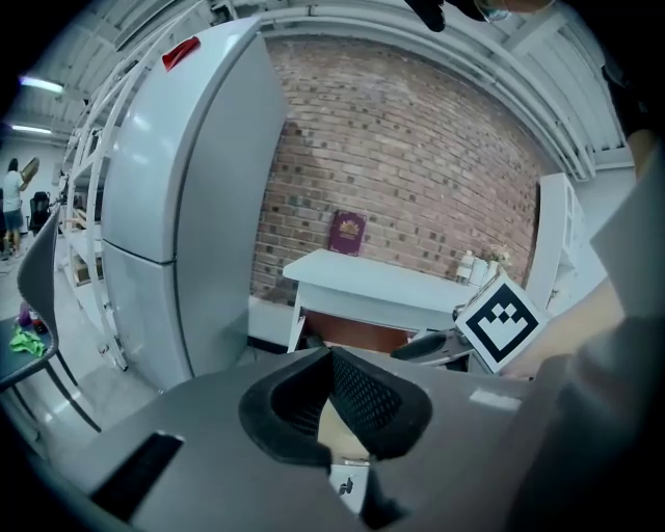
Please identify which of the spot at pixel (x=247, y=238) and the spot at pixel (x=237, y=234) is nearest the camera. Format: JSON
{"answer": "spot at pixel (x=237, y=234)"}

Need to know the nearer one: the spot at pixel (x=419, y=321) or the spot at pixel (x=261, y=173). Format: JSON
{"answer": "spot at pixel (x=419, y=321)"}

Determine the distance from the spot at pixel (x=419, y=321) to the spot at pixel (x=261, y=173). I need it in cm. Format: JSON
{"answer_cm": 86.7}

